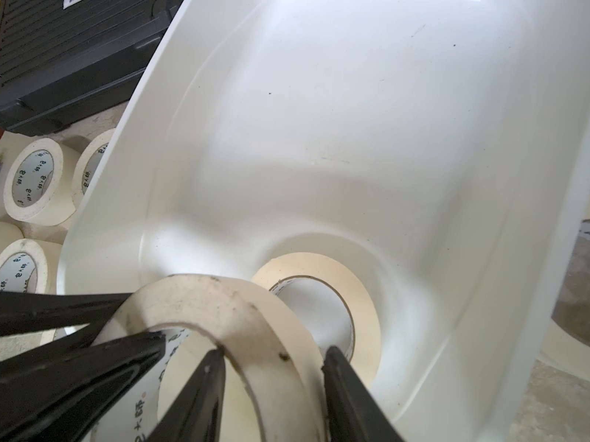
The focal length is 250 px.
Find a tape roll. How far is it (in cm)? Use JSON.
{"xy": [38, 185], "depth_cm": 38.4}
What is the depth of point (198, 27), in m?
0.264
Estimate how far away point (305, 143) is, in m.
0.275
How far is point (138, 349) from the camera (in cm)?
10.1
